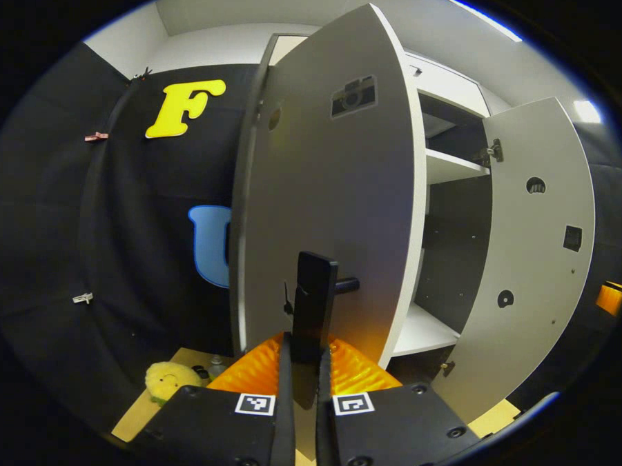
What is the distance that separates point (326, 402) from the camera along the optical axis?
0.061 meters

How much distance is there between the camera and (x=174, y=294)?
0.618 m

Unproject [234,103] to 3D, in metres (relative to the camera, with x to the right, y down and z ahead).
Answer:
(-0.248, -0.495, 0.585)

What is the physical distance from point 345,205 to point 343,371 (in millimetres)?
113

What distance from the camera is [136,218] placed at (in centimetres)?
56.1

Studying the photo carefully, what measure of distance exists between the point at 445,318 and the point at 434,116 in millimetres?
573

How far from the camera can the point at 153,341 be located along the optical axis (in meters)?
0.617

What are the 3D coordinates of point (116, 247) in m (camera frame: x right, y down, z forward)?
(-0.680, 0.053, 0.550)

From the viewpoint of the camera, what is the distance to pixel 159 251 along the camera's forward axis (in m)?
0.592

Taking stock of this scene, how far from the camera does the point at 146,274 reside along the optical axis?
58.9 cm

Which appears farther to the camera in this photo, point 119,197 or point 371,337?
point 119,197

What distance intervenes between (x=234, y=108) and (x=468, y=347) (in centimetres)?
96.0

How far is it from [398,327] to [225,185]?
2.068ft

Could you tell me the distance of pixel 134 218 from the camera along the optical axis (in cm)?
56.0

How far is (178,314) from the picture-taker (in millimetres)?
628

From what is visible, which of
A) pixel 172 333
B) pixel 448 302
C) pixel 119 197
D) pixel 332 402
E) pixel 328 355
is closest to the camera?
pixel 332 402

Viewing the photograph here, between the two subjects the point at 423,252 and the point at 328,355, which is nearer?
the point at 328,355

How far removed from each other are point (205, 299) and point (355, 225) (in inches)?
26.71

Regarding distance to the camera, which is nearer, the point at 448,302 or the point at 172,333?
the point at 448,302

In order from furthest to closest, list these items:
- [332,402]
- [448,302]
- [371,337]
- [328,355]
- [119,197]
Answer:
[119,197], [448,302], [371,337], [328,355], [332,402]

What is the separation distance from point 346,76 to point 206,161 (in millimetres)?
582

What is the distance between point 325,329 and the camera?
0.107 meters

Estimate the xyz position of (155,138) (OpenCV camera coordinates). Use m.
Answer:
(-0.515, -0.368, 0.541)
